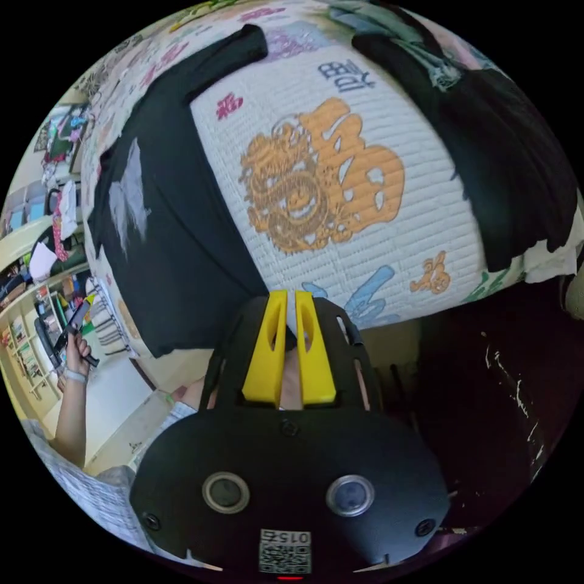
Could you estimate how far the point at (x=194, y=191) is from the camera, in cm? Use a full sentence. The distance from the camera to the point at (x=194, y=191) is 16.1 centimetres.
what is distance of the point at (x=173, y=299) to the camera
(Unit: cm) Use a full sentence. The distance from the camera to the point at (x=173, y=299) is 23.9 centimetres.
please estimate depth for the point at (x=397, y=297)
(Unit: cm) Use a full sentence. Looking through the camera, the point at (x=397, y=297) is about 15.5 centimetres away.
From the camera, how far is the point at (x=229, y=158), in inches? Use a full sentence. From the lens, the point at (x=229, y=158) is about 5.5 inches away.
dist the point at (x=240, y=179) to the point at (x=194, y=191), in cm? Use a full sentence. The vector from the point at (x=240, y=179) to the point at (x=194, y=191) has a length of 6.4 centimetres.
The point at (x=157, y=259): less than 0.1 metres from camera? no
